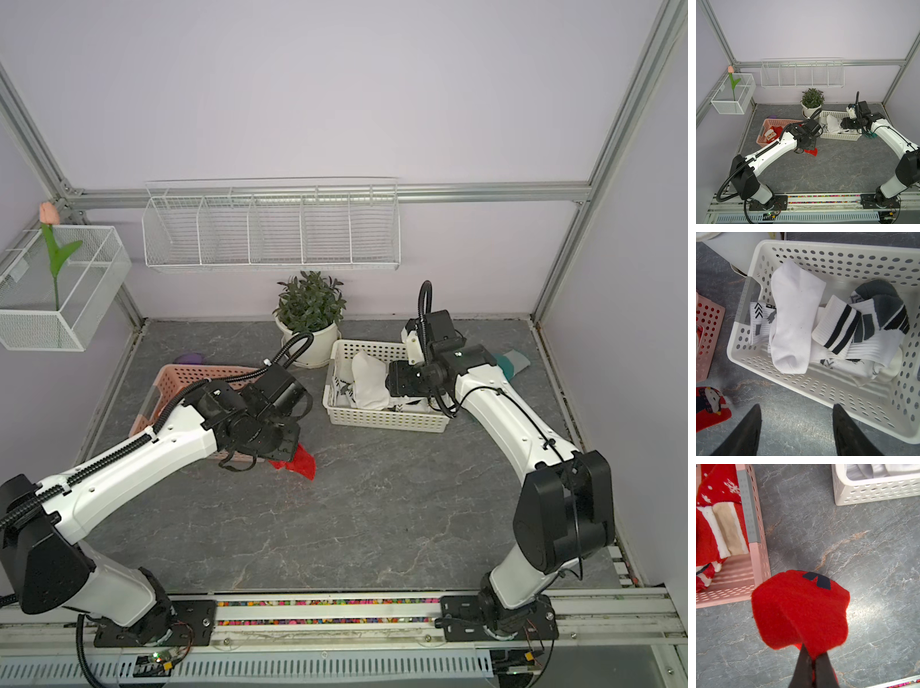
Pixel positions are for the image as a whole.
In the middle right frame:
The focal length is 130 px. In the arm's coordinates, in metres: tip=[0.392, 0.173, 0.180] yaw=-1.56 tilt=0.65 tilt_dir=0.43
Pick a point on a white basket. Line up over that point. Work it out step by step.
White basket: pixel (848, 402)
Going straight down, the gripper lands at: (819, 380)
Gap right in the picture ≈ 0.046 m
Gap up in the picture ≈ -0.022 m
Picture right, in the arm's axes = (cos(yaw), sin(yaw)) = (cos(-1.56), sin(-1.56)) = (0.011, -1.000)
Picture up, in the arm's axes = (-sin(yaw), cos(yaw)) = (1.000, 0.011)
Move = gap right * picture right + gap up * picture up = 0.046 * (0.011, -1.000) + (-0.022) * (1.000, 0.011) = (-0.021, -0.046) m
Goal = tip + move = (0.392, 0.173) + (-0.021, -0.046) = (0.371, 0.127) m
Distance to move = sqrt((-0.021)^2 + (-0.046)^2) = 0.051 m
Lined up already (within 0.02 m)? 0.051 >= 0.02, so no
